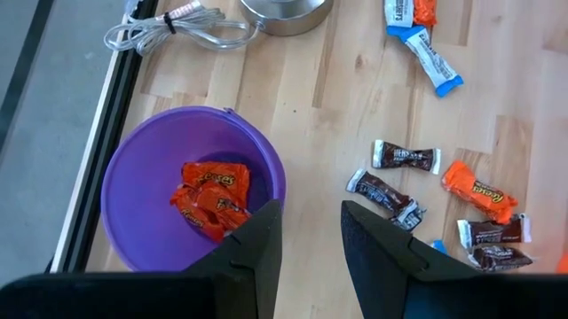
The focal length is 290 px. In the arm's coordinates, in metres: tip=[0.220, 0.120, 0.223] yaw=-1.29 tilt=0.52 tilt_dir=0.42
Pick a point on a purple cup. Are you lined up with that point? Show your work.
Purple cup: at (142, 195)
Going straight down, the gripper lands at: (312, 211)
Error right in the image ≈ -0.162 m
Error up in the image ≈ 0.015 m
Image right, in the arm's axes = (cos(yaw), sin(yaw)) = (cos(-1.29), sin(-1.29)) = (0.277, -0.961)
Image up, in the arm's axes = (-sin(yaw), cos(yaw)) = (0.961, 0.277)
Move = error right × image right + error up × image up = -0.162 × (0.277, -0.961) + 0.015 × (0.961, 0.277) = (-0.030, 0.160) m
Target = tip + move = (0.220, 0.120) + (-0.030, 0.160) = (0.190, 0.280) m
Distance to move = √((-0.030)² + 0.160²) = 0.163 m
Lined up (within 0.02 m)? 0.163 ≥ 0.02, so no
